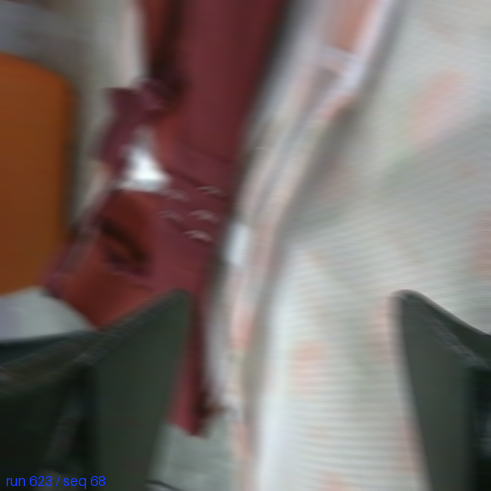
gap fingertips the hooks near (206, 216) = 4.2 inches
